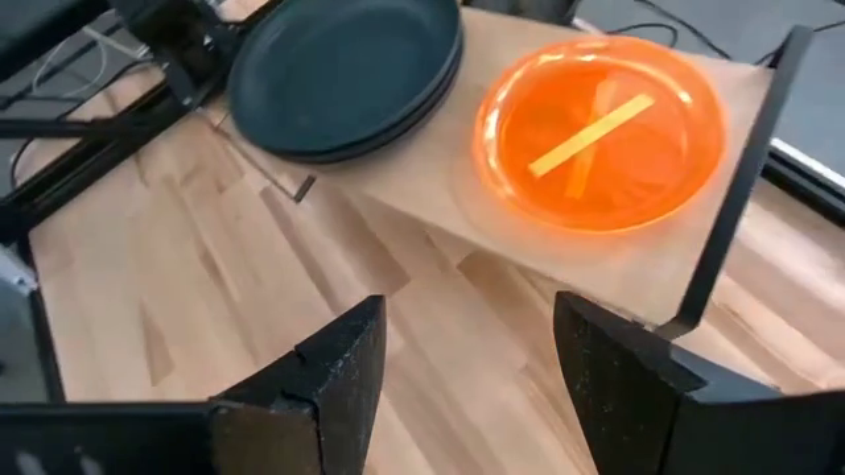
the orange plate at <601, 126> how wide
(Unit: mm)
159 millimeters
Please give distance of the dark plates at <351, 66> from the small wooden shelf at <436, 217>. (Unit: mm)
152 millimeters
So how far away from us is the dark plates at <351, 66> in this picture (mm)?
352 millimeters
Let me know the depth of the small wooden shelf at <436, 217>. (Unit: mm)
304 millimeters
